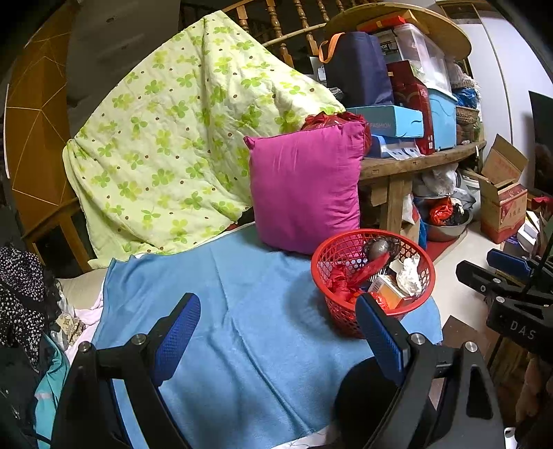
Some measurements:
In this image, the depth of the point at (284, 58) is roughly 43in.
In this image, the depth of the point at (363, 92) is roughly 24in.
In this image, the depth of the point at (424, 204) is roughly 44in.
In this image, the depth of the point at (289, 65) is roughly 44in.
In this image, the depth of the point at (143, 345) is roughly 3in.
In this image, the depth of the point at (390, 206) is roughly 27in.
